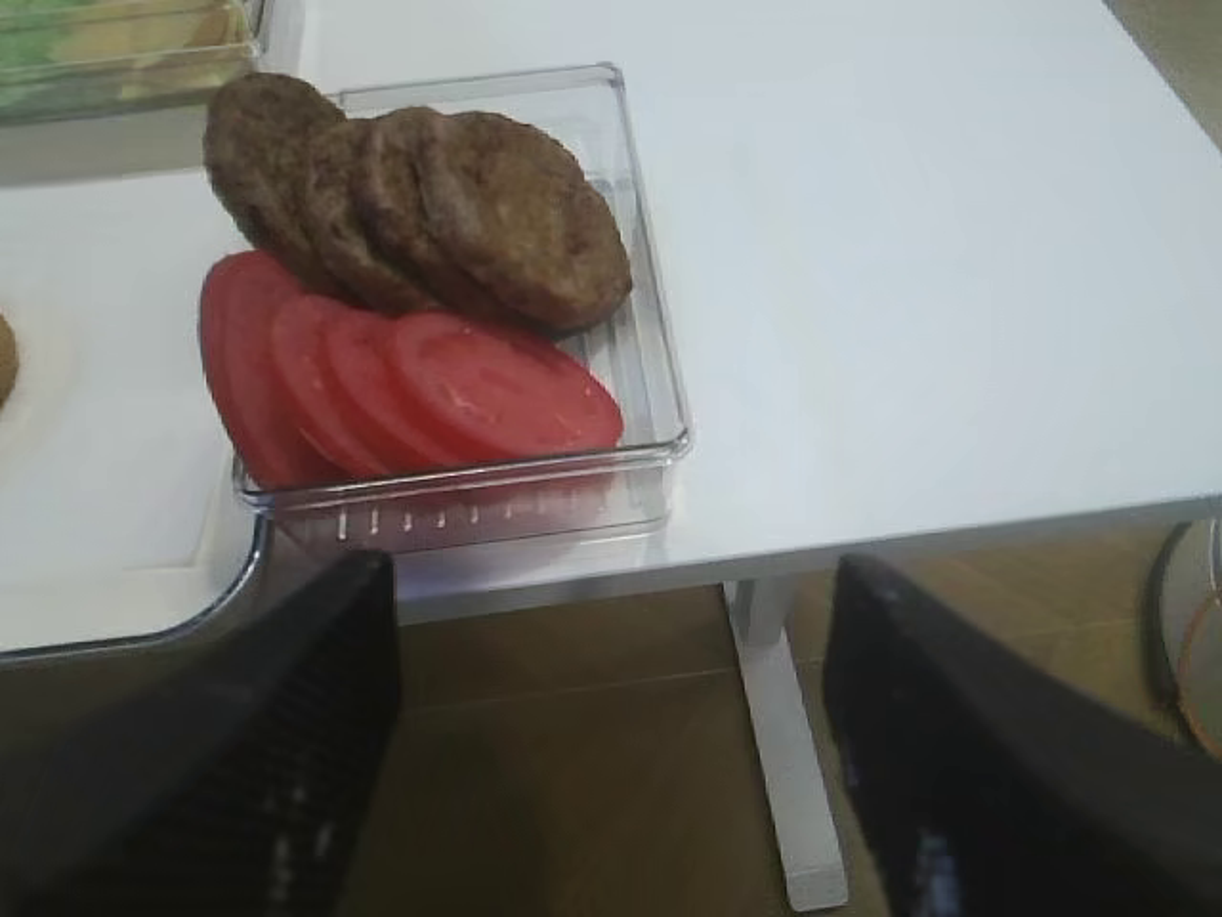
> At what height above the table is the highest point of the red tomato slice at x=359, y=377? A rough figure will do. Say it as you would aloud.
Six centimetres
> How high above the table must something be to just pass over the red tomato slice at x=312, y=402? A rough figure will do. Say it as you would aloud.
Six centimetres
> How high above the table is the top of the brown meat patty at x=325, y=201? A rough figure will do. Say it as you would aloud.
Seven centimetres
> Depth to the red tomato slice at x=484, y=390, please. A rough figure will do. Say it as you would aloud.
Twenty-nine centimetres
